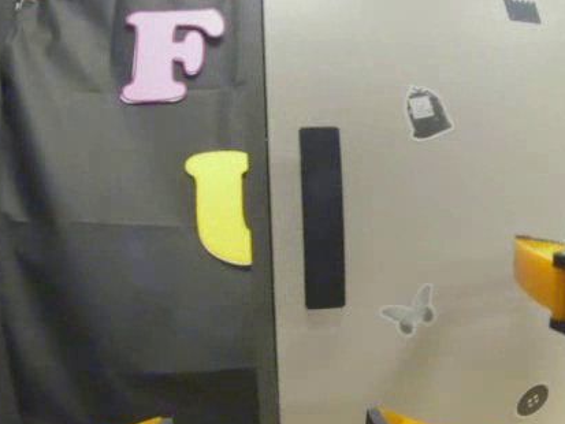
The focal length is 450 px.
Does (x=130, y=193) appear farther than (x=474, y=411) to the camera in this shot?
Yes

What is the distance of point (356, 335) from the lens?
26.7 centimetres

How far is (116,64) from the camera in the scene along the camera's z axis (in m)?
1.14

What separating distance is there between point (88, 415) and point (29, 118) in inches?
35.63

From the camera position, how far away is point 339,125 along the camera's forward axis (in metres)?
0.27

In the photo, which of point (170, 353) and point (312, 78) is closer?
point (312, 78)

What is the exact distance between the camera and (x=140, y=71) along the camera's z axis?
3.824 ft

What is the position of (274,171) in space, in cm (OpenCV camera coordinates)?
(-0.5, -2.8, 26.4)

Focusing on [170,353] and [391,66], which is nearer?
[391,66]

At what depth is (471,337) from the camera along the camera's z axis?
270mm

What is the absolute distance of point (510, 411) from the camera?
272mm

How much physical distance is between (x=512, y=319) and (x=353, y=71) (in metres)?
0.22

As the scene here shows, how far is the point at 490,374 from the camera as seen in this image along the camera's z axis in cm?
27.1

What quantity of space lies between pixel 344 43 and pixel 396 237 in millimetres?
148

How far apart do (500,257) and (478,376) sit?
98mm

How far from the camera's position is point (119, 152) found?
1100 mm

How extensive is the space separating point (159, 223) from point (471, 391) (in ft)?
3.08

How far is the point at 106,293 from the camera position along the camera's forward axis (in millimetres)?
983

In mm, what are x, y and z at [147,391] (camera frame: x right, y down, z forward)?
(-324, 502, 950)

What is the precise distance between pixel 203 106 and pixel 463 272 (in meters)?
0.99

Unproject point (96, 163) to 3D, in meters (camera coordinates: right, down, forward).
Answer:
(-0.495, -0.144, 1.084)
